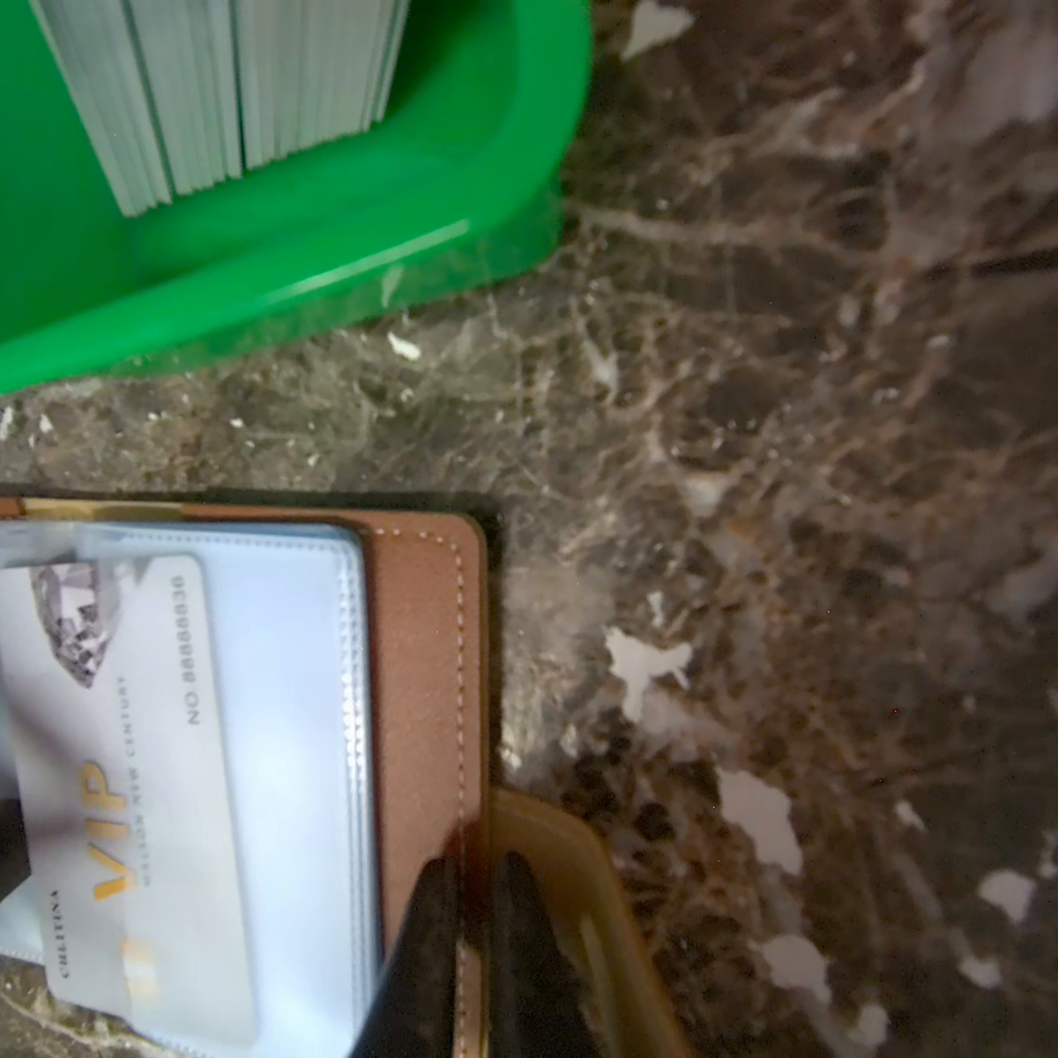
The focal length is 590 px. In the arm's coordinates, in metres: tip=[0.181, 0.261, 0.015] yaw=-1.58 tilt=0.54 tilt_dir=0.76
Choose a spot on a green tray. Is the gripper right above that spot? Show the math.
Green tray: at (9, 284)
Where the gripper would land: (476, 868)
Gap right in the picture ≈ -0.064 m
Gap up in the picture ≈ 0.087 m
Picture right, in the arm's axes = (cos(yaw), sin(yaw)) = (cos(-1.58), sin(-1.58)) = (-0.009, -1.000)
Picture up, in the arm's axes = (-sin(yaw), cos(yaw)) = (1.000, -0.009)
Move = gap right × picture right + gap up × picture up = -0.064 × (-0.009, -1.000) + 0.087 × (1.000, -0.009) = (0.088, 0.063) m
Target = tip + move = (0.181, 0.261) + (0.088, 0.063) = (0.269, 0.324) m
Distance to move = √(0.088² + 0.063²) = 0.108 m
Lined up (within 0.02 m)? 0.108 ≥ 0.02, so no
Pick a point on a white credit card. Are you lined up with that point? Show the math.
White credit card: at (102, 626)
Where the gripper would land: (476, 868)
Gap right in the picture ≈ -0.069 m
Gap up in the picture ≈ 0.035 m
Picture right, in the arm's axes = (cos(yaw), sin(yaw)) = (cos(-1.58), sin(-1.58)) = (-0.009, -1.000)
Picture up, in the arm's axes = (-sin(yaw), cos(yaw)) = (1.000, -0.009)
Move = gap right × picture right + gap up × picture up = -0.069 × (-0.009, -1.000) + 0.035 × (1.000, -0.009) = (0.036, 0.069) m
Target = tip + move = (0.181, 0.261) + (0.036, 0.069) = (0.217, 0.330) m
Distance to move = √(0.036² + 0.069²) = 0.078 m
Lined up (within 0.02 m)? 0.078 ≥ 0.02, so no
